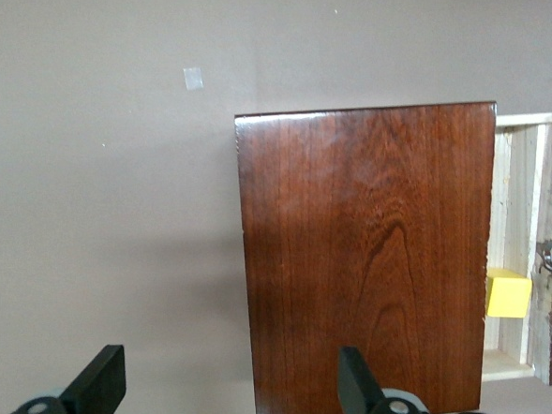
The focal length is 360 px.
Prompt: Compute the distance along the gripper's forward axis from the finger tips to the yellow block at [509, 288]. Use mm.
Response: About 269 mm

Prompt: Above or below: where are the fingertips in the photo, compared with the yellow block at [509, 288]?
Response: Below

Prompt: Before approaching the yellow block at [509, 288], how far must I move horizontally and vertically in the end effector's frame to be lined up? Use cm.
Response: Right by 31.8 cm, down by 4.8 cm

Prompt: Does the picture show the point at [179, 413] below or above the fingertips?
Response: Below

